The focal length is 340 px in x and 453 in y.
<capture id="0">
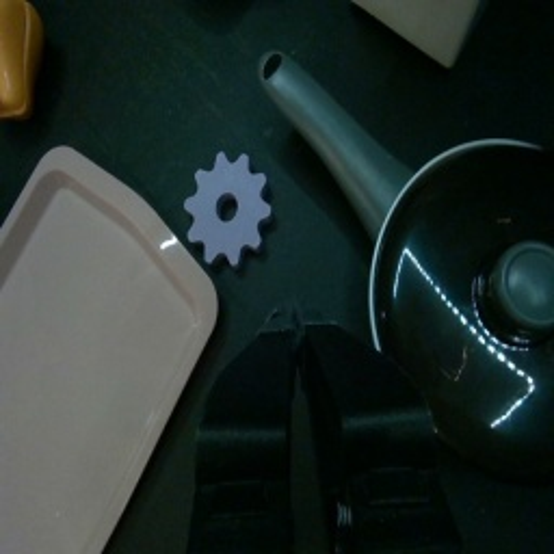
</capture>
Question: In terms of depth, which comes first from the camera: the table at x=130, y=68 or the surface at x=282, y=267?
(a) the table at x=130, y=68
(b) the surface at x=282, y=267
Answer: b

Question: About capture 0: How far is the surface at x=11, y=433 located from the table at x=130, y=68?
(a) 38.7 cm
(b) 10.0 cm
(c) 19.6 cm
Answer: c

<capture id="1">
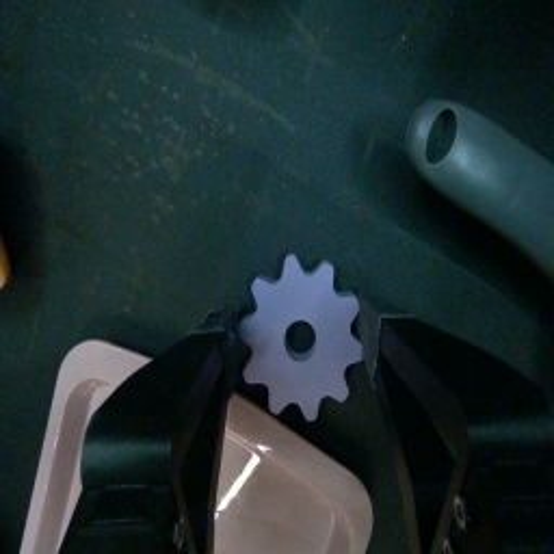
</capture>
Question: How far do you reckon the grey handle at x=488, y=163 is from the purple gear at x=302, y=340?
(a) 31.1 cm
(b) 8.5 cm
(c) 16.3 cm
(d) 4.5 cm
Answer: b

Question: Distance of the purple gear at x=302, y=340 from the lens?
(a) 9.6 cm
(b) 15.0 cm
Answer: b

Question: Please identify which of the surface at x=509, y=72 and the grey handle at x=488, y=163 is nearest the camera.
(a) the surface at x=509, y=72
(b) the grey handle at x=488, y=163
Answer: b

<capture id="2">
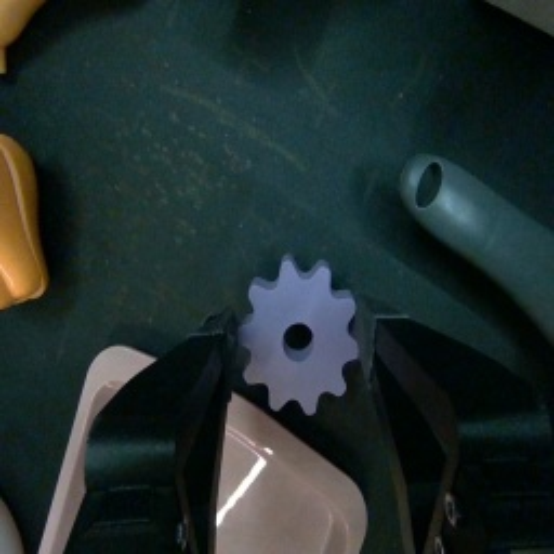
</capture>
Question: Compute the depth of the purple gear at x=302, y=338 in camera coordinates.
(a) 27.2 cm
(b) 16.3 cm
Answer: b

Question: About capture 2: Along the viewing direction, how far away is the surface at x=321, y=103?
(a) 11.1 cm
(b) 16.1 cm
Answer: b

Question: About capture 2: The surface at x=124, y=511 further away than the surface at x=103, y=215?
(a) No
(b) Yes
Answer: a

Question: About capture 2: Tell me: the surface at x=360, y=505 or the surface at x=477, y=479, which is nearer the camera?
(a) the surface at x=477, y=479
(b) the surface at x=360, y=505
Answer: a

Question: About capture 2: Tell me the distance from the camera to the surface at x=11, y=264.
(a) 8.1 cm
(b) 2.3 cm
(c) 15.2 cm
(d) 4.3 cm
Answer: c

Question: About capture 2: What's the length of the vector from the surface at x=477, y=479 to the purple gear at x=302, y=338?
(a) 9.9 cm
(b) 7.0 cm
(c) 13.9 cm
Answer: a

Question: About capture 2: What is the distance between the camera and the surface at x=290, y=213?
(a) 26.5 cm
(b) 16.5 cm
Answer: b

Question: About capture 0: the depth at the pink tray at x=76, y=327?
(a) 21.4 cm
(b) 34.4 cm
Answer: a

